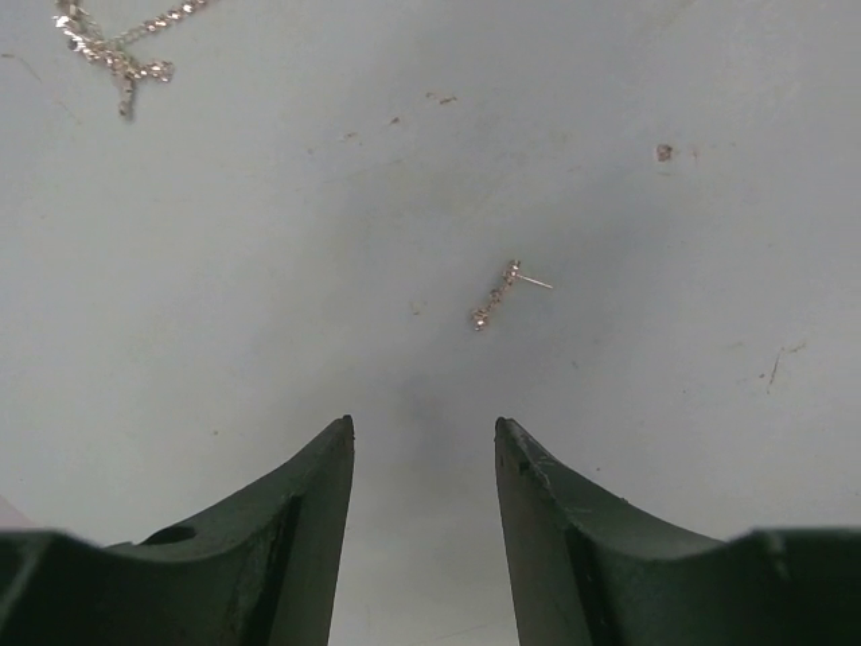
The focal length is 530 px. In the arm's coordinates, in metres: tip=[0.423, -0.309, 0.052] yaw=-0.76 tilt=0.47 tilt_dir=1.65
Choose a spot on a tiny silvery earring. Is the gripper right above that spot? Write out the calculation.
Tiny silvery earring: at (513, 275)
Going straight down, the gripper lands at: (465, 326)
Offset right in the picture ≈ 0.015 m
Offset up in the picture ≈ 0.022 m
Picture right, in the arm's axes = (cos(yaw), sin(yaw)) = (cos(-0.76), sin(-0.76)) = (0.725, -0.689)
Picture up, in the arm's axes = (-sin(yaw), cos(yaw)) = (0.689, 0.725)
Move = offset right * picture right + offset up * picture up = 0.015 * (0.725, -0.689) + 0.022 * (0.689, 0.725) = (0.026, 0.006) m
New position = tip + move = (0.423, -0.309) + (0.026, 0.006) = (0.449, -0.303) m
Length of the move = sqrt(0.026^2 + 0.006^2) = 0.027 m
Lined up (within 0.02 m)? 0.027 >= 0.02, so no
